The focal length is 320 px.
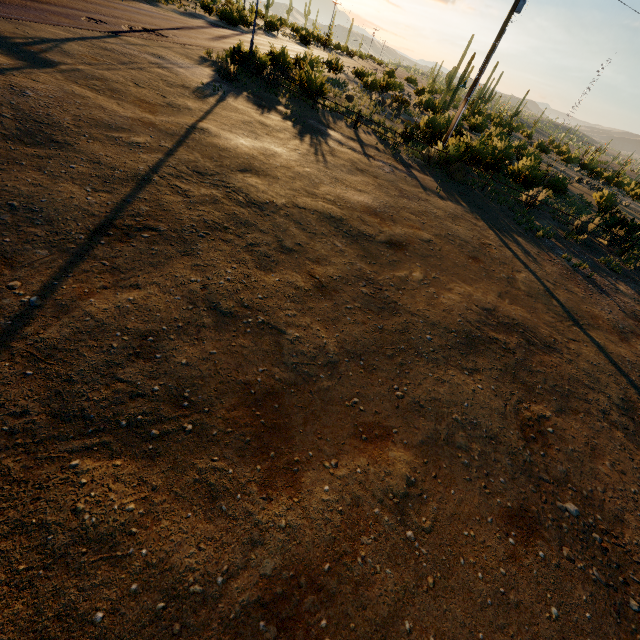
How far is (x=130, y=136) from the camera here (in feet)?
24.2

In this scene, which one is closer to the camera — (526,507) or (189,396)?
(189,396)

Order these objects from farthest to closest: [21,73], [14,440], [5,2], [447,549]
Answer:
1. [5,2]
2. [21,73]
3. [447,549]
4. [14,440]

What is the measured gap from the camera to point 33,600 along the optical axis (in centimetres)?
215

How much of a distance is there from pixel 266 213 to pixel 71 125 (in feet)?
14.8

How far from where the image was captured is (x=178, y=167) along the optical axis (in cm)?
707

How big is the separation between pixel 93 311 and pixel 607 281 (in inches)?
632

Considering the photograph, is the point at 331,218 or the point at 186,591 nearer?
the point at 186,591

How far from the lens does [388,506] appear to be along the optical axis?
11.0ft

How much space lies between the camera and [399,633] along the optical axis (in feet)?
8.73

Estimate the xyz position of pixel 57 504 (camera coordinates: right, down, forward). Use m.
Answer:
(-2.08, 1.46, 2.53)

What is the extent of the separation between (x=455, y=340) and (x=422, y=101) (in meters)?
42.5

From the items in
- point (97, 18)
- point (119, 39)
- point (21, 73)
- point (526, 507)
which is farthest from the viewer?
point (97, 18)

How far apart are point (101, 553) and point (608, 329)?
37.9 feet

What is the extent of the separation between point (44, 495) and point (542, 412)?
646 centimetres

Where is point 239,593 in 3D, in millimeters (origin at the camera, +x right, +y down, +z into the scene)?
(-631, 2145, 2510)

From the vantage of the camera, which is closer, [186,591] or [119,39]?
[186,591]

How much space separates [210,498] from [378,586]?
169cm

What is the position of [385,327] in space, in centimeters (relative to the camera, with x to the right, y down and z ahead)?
(114, 13, 555)

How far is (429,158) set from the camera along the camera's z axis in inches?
658

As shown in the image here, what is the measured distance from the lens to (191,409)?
345 cm

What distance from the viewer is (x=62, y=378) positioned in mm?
3223

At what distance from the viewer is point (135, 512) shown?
2.65 meters
